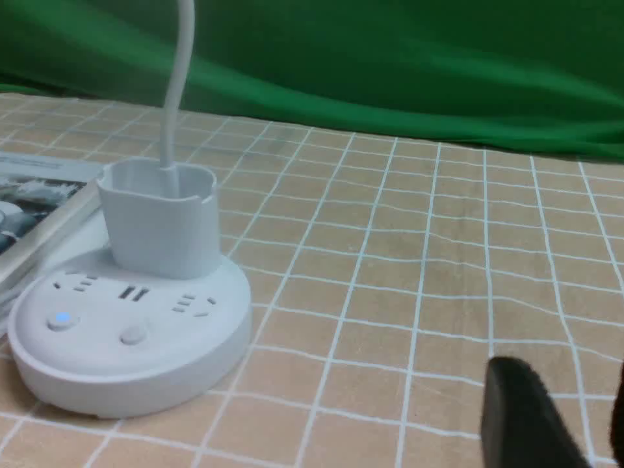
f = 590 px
depth at the spot at (90,358) = 31.0 cm.
more remote of the spot at (322,372) and the spot at (18,252) = The spot at (18,252).
sensor-to-spot at (356,284) distance = 41.3 cm.
the spot at (153,67)/the spot at (524,62) closer to camera = The spot at (524,62).
depth of the spot at (292,195) = 52.8 cm.
